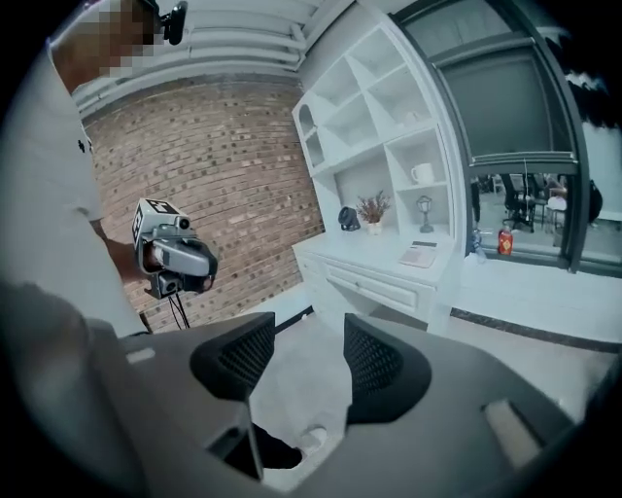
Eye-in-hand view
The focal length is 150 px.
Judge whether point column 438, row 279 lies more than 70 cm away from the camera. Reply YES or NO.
NO

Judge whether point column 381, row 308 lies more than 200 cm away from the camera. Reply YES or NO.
NO

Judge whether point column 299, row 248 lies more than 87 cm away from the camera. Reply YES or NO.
YES

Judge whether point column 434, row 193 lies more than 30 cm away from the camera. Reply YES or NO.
YES

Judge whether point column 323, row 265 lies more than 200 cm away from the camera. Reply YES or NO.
NO

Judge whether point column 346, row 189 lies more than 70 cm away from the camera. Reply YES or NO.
YES

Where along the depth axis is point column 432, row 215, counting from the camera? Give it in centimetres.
About 76.1 cm

